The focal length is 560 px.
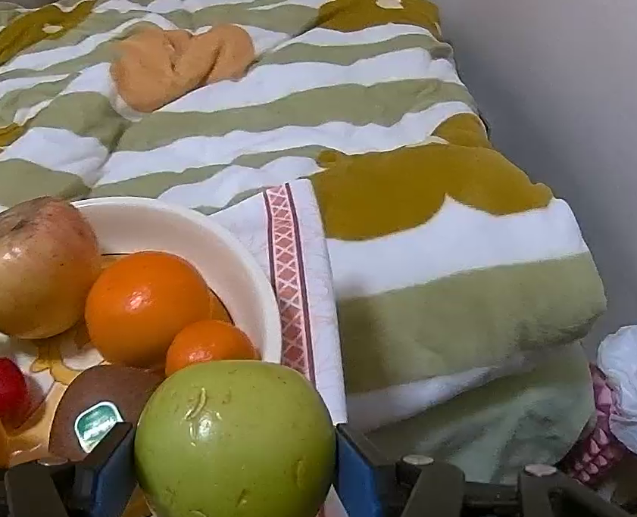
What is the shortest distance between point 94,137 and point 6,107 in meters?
0.229

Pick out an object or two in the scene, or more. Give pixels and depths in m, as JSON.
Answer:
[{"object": "plate", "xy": [257, 282], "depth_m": 0.252}, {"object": "green apple", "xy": [235, 460], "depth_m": 0.110}]

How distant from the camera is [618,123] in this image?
63.4cm

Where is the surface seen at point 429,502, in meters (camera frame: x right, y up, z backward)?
(0.018, -0.038, -0.082)

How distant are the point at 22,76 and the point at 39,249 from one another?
782mm

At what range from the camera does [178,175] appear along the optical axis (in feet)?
2.139

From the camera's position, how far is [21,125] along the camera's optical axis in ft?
2.422

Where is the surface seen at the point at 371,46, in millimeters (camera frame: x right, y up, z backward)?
(86, 317, -808)

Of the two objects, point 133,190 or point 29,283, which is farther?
point 133,190

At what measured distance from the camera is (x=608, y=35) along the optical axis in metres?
0.605

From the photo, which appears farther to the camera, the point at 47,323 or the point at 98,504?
the point at 47,323

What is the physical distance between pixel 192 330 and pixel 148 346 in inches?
0.99

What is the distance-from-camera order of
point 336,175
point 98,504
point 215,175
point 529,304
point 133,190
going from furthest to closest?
point 133,190, point 215,175, point 336,175, point 529,304, point 98,504

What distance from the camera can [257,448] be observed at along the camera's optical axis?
0.112 metres

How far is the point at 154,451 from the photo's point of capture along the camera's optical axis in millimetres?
115

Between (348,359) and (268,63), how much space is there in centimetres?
52.8

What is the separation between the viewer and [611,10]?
0.581m

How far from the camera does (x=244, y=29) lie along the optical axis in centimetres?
82.2
